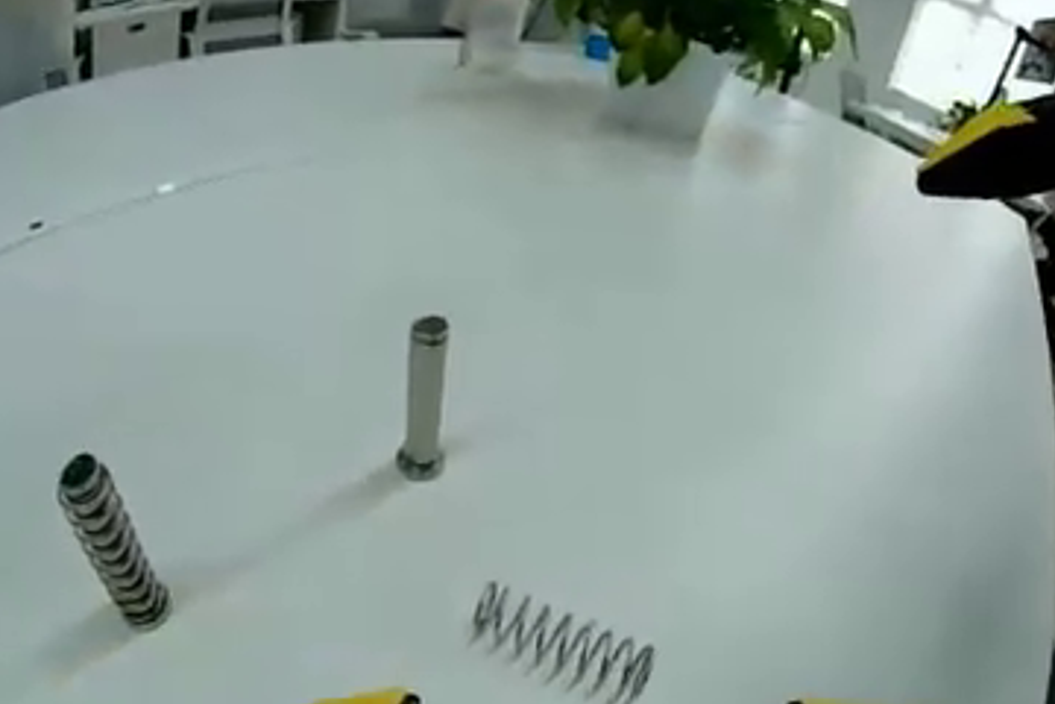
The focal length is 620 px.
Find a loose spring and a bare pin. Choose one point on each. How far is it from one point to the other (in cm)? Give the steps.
Loose spring: pixel (564, 643), depth ≈ 17.2 cm
Bare pin: pixel (423, 397), depth ≈ 18.8 cm
Difference across the image ≈ 8.5 cm
Depth difference = 18.8 - 17.2 = 1.6 cm
Total distance = √(difference across the image² + depth difference²) = √(8.5² + 1.6²) = 8.6 cm
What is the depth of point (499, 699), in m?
0.153
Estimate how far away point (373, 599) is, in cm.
16.5
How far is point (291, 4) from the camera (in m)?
2.099
